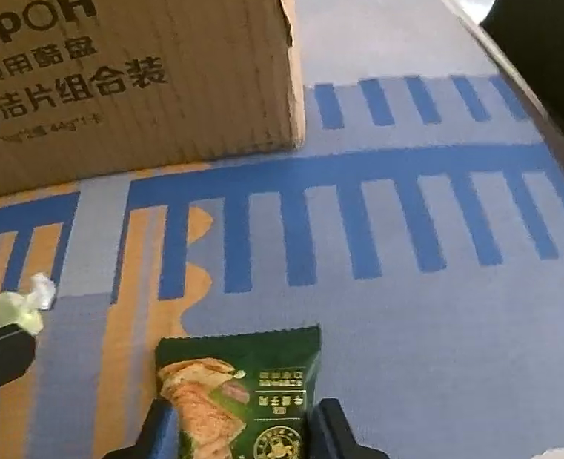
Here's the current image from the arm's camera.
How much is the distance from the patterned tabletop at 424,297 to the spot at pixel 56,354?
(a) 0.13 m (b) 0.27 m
a
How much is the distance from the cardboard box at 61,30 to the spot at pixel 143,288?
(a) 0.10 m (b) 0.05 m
a
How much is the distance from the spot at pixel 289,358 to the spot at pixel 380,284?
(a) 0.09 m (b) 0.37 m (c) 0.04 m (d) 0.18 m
c
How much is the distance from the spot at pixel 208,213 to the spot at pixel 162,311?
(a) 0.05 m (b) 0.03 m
a
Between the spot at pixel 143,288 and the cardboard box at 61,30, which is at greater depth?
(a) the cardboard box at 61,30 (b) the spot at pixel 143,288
b
